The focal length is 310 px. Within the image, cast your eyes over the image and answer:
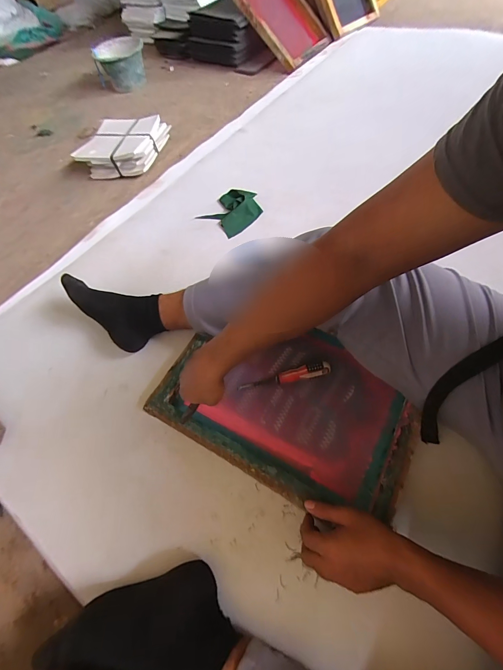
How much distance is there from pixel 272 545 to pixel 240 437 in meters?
0.170

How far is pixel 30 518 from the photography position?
516 mm

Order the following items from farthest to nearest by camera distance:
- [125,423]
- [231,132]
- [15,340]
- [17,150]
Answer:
[17,150] > [231,132] > [15,340] > [125,423]

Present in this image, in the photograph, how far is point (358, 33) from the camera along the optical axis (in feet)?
4.305

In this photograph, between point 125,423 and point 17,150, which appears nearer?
point 125,423

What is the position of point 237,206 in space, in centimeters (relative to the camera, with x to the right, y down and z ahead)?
(-3.8, -35.5, 85.2)

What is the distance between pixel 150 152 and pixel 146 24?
1.041 metres

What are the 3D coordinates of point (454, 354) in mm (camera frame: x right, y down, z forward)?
(286, 28, 436)

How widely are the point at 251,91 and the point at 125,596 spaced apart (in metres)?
1.700

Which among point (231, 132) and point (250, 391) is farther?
point (231, 132)

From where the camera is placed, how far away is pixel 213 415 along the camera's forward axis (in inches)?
23.14

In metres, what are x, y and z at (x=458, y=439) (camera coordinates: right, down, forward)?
(0.344, 0.175, 0.514)

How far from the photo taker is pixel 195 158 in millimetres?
1053

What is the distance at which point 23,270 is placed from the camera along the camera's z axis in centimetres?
88.6

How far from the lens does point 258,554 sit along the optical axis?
0.470m

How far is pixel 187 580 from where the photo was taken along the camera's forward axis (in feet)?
1.469

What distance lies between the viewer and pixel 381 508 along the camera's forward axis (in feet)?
1.482

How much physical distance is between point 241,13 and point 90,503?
174.1 centimetres

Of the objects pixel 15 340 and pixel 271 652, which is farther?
pixel 15 340

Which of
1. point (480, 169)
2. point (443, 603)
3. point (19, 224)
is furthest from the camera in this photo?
point (19, 224)

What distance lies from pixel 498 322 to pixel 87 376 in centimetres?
74.3

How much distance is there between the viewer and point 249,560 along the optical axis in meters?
0.466

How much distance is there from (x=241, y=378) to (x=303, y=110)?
1.183 metres
